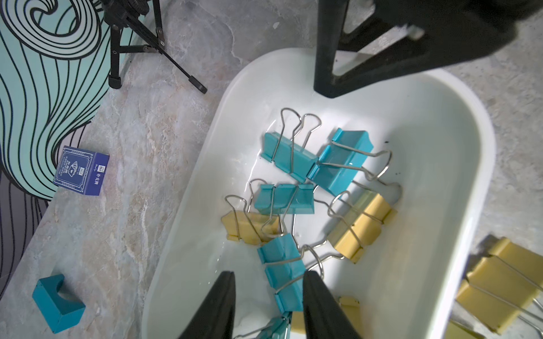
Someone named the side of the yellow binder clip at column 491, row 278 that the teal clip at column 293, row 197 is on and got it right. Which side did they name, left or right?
left
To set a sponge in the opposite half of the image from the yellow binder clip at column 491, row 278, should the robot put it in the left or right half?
left
